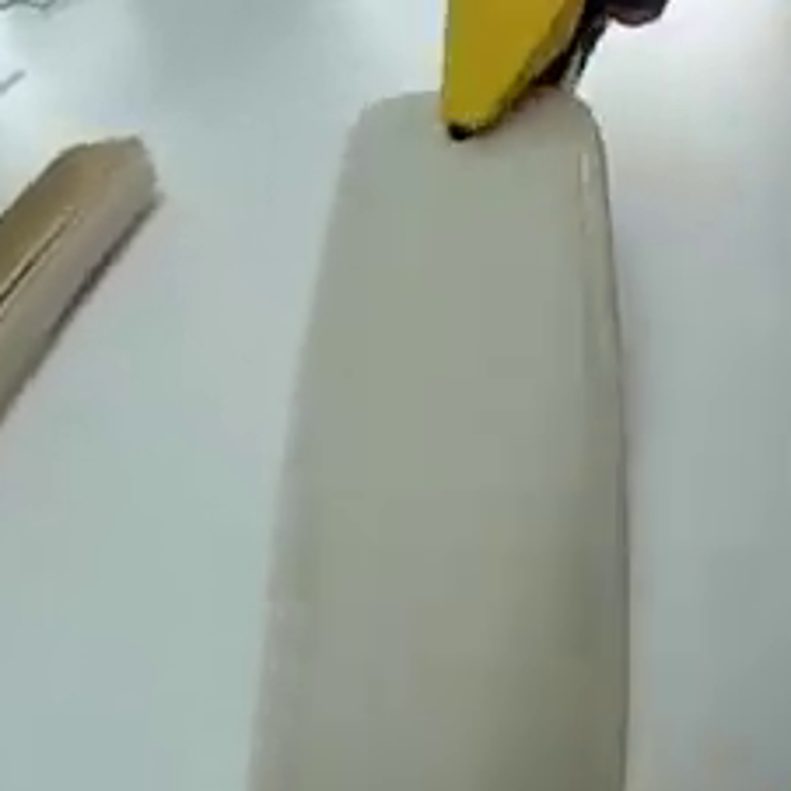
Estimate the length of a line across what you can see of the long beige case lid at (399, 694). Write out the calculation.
Real size ≈ 5.4 cm
Edge pixels: (262, 689), (629, 703)
Size in pixels = √((629 - 262)² + (703 - 689)²) = 367 px
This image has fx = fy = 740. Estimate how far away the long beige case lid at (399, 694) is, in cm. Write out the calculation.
Depth = focal length · real size / size in pixels = 740 · 5.4 / 367 = 10.9 cm
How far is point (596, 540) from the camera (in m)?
0.11
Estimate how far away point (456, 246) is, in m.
0.13
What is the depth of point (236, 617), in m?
0.16
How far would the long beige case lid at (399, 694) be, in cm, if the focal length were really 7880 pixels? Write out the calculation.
Depth = focal length · real size / size in pixels = 7880 · 5.4 / 367 = 115.9 cm
